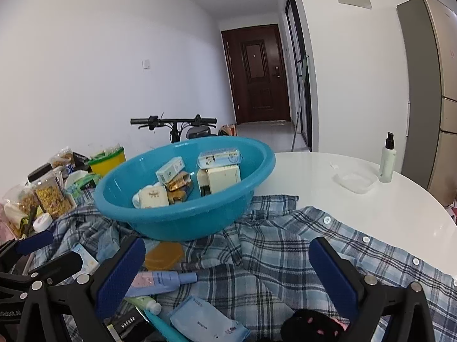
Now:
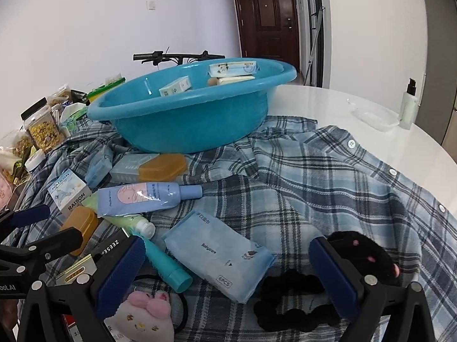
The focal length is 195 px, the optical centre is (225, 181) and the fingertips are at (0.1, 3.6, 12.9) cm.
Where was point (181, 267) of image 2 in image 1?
[183, 337]
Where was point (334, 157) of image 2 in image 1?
[307, 240]
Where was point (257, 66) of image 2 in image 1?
[240, 156]
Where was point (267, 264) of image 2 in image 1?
[243, 336]
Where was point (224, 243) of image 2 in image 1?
[213, 321]
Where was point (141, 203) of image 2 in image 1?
[149, 288]
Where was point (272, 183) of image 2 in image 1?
[253, 270]
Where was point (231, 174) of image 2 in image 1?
[219, 263]
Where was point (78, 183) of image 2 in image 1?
[91, 260]
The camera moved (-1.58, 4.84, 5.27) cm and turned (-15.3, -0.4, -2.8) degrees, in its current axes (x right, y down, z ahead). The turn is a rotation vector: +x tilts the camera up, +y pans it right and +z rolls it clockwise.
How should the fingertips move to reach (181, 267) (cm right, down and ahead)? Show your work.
Match in image 1: (183, 337)
Lens distortion: too large to triangulate
Estimated depth ≈ 13.8 cm
Right of the camera ≈ -3.4 cm
Down from the camera ≈ 6.6 cm
From the fingertips = (right, down, depth) − fingertips = (-3.4, 6.6, 13.8) − (0.1, 3.6, 12.9) = (-3.5, 3.0, 0.9) cm
Is that point where the fingertips would close? no
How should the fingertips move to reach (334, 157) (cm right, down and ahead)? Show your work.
Match in image 1: (307, 240)
Lens distortion: too large to triangulate
Estimated depth ≈ 20.7 cm
Right of the camera ≈ 13.0 cm
Down from the camera ≈ -2.8 cm
From the fingertips = (right, down, depth) − fingertips = (13.0, -2.8, 20.7) − (0.1, 3.6, 12.9) = (12.9, -6.4, 7.8) cm
Is that point where the fingertips would close? no
